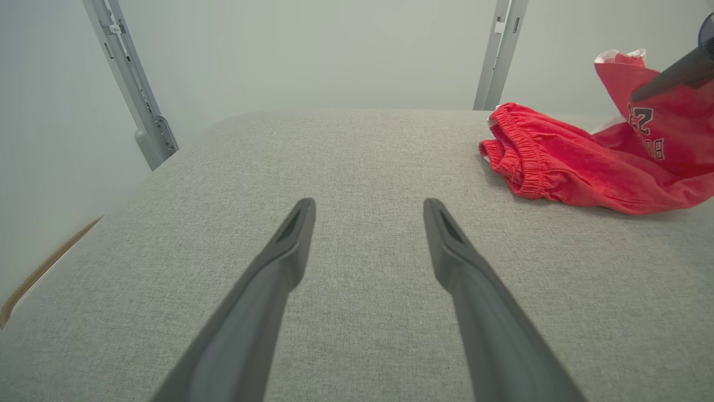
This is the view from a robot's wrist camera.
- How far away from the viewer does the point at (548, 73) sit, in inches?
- Its depth is about 28.8 inches.
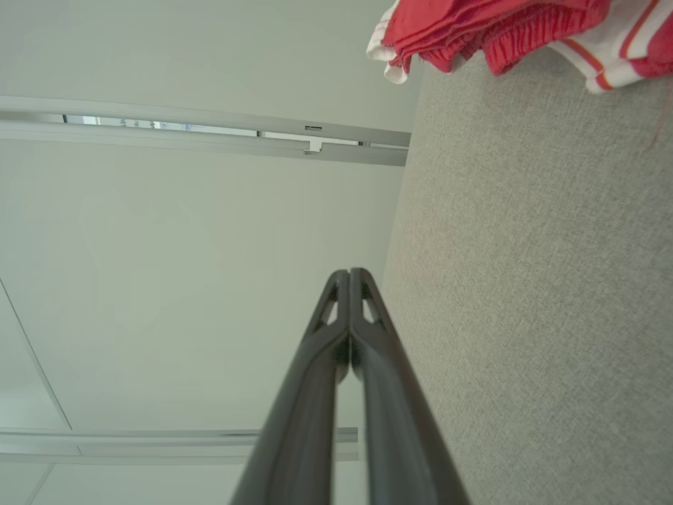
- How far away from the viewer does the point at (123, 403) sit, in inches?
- Its depth is about 41.0 inches.
